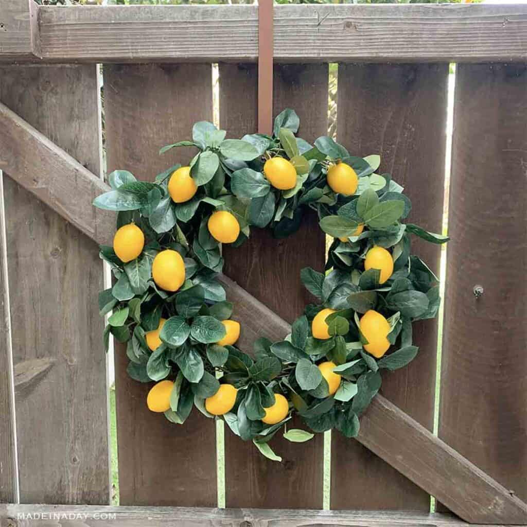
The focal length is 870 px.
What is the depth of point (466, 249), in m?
1.46
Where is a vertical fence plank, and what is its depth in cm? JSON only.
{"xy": [273, 285], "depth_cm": 148.2}
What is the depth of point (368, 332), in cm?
134.1
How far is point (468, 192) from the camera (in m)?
1.45
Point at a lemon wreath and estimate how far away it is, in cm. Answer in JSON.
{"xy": [201, 312], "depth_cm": 137.1}
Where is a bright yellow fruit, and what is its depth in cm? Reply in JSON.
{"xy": [375, 333], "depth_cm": 133.5}
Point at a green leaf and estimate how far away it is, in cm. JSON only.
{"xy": [120, 200], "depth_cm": 133.2}
